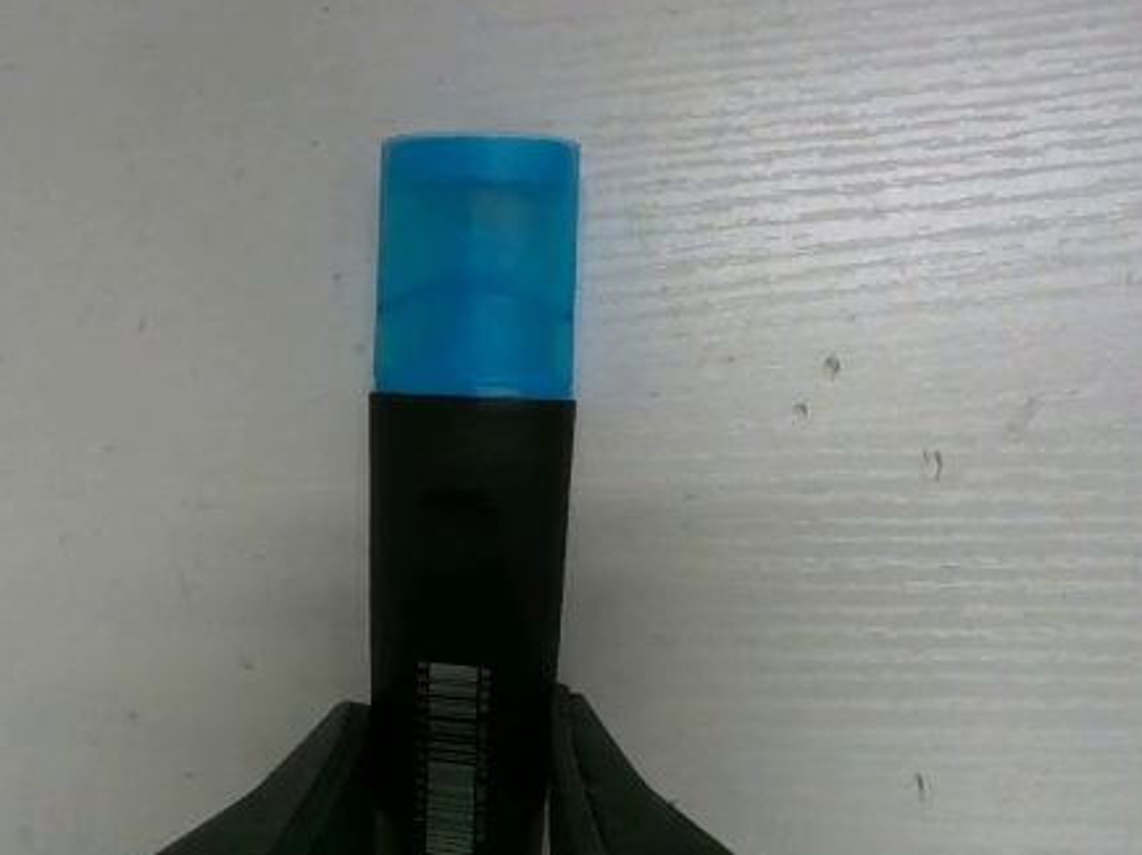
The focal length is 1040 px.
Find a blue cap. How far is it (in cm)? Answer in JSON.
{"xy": [477, 269], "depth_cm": 12.7}
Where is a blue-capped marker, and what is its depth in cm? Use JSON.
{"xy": [472, 406], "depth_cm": 12.9}
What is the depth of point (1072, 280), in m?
0.131
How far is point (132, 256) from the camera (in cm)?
15.1
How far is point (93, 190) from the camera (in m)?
0.150
